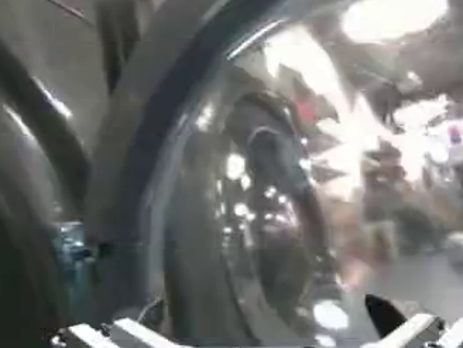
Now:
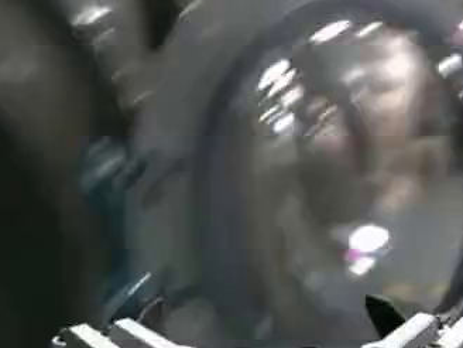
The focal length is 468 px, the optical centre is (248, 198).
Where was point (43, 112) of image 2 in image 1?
[26, 187]
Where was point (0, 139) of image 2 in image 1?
out of view
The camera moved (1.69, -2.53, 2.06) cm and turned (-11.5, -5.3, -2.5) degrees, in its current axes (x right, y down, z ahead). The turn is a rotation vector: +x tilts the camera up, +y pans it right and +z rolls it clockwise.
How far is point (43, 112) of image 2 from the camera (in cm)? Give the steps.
In image 1: (26, 187)
Lens distortion: small
With the camera's turn undone = (26, 187) rotated by (11.5, 5.3, 2.5) degrees = (75, 85)
Parallax in x = 75 − 43 = 32 px
Pixels from centre = 75 − 248 = -173 px
Depth = (focal length × move right − pixels from centre × move ahead) ÷ parallax = (468 × 1.69 − (-173) × 2.06) ÷ 32 = (790.92 − (-356.38)) ÷ 32 = 1147.3 ÷ 32 = 35.9 cm
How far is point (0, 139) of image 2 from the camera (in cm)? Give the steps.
In image 1: out of view, so can't triangulate
Estimated depth ≈ 34.9 cm
